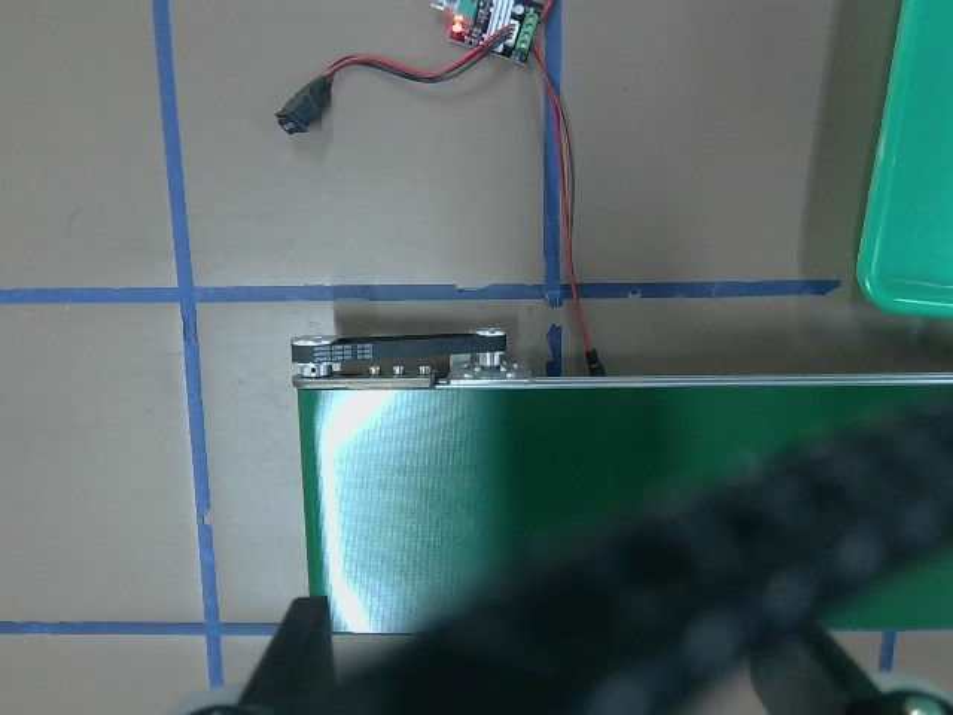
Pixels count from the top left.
vertical distance from gripper axis to the green tray located at (x=904, y=261) (end-effector frame)? A rough figure will do.
9 centimetres up

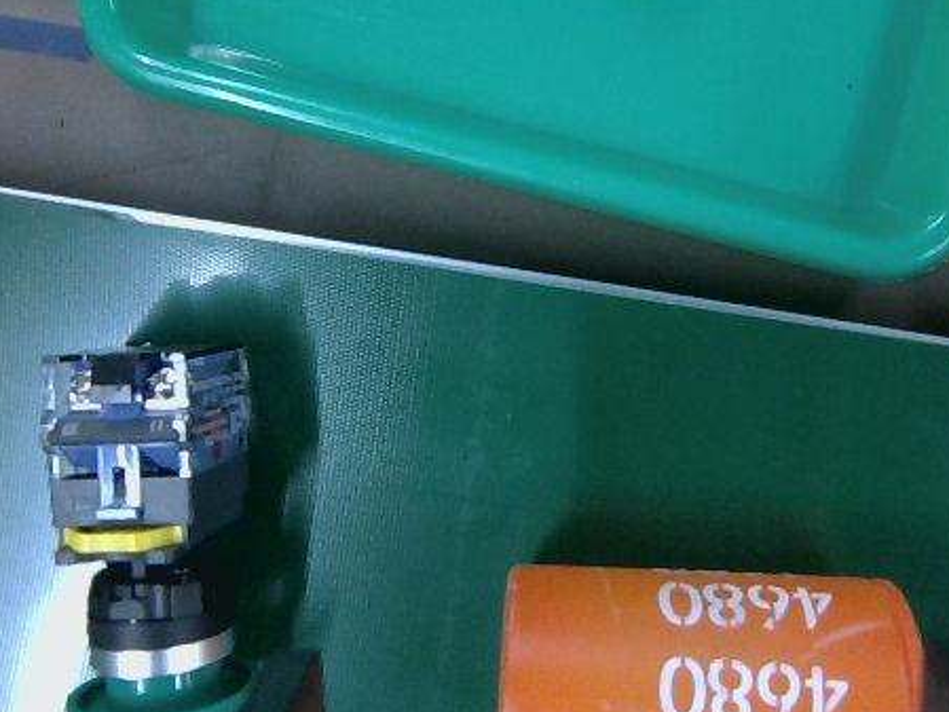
vertical distance from gripper axis to the green tray located at (x=761, y=49) (end-effector frame)? A rough figure will do.
12 centimetres up

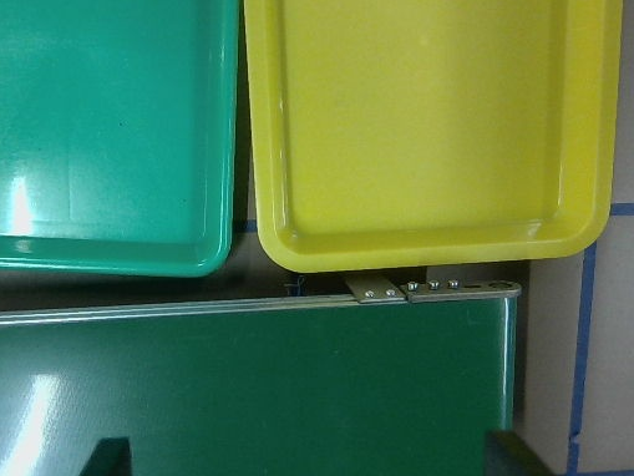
vertical distance from gripper axis to the green tray located at (x=60, y=72) (end-effector frame)? A rough figure will do.
15 centimetres up

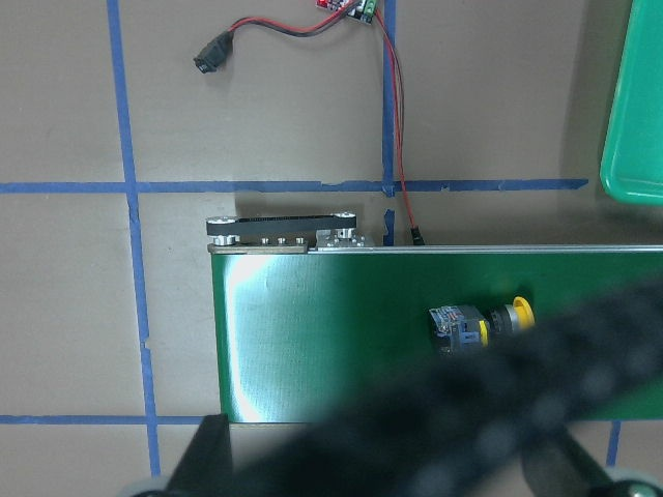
vertical distance from gripper axis to the green tray located at (x=632, y=165) (end-effector frame)? A rough figure will do.
10 centimetres up

